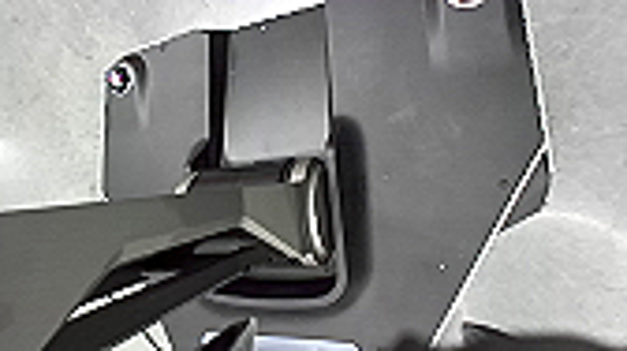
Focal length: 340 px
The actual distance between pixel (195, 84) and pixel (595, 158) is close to 665 mm.
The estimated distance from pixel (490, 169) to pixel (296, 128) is 252 mm.
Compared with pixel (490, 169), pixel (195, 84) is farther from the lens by 164 mm.
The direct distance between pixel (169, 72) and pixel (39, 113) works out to 838 mm.
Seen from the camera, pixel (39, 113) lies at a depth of 1078 mm.
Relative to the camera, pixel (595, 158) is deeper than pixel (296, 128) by 83 mm.
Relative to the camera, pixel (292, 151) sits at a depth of 473 mm.
